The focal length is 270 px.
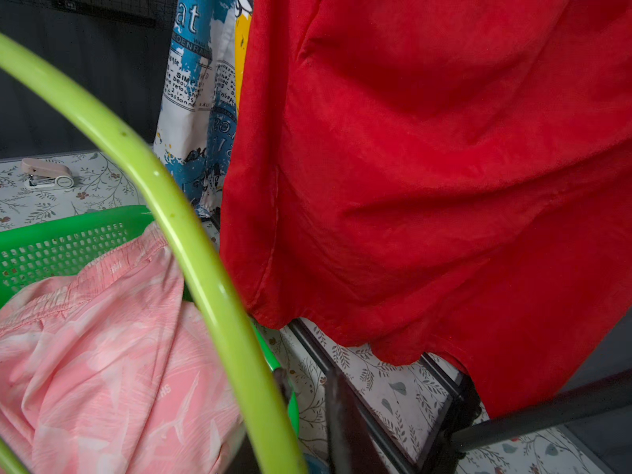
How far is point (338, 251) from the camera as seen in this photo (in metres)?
0.29

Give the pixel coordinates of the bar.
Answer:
[197,262]

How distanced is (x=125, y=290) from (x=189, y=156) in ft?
0.48

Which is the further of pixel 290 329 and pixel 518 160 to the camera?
pixel 290 329

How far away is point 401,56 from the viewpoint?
17.0 cm

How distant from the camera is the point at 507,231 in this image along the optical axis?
10.14 inches

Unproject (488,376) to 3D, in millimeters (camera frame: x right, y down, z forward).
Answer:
(232, 176, 366)

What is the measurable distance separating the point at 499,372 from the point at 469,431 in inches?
3.19

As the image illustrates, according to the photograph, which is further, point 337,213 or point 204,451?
point 204,451

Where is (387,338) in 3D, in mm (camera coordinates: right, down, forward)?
(103, 137, 390)

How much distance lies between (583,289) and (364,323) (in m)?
0.24

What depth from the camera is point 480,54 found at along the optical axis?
16.9 centimetres

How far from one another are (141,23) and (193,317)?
1.498 feet

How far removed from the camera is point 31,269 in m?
0.32

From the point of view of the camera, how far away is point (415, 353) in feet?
1.28

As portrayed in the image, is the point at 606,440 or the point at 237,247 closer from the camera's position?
the point at 237,247

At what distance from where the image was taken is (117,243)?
37.9cm

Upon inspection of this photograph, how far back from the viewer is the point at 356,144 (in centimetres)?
20.4
